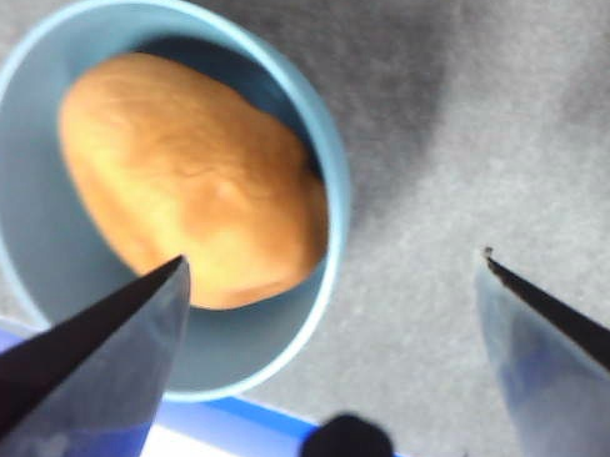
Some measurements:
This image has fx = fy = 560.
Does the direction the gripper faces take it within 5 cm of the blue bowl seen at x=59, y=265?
no
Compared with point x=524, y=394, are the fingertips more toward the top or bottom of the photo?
top
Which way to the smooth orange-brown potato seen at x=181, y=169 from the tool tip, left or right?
left
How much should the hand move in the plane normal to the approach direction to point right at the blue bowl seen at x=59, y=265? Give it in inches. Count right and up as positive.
-3.8, -1.3
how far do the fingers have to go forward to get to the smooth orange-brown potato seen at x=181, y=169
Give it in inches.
1.2
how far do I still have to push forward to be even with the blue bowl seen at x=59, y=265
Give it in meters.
0.054
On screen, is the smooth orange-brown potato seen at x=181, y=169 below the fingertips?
no
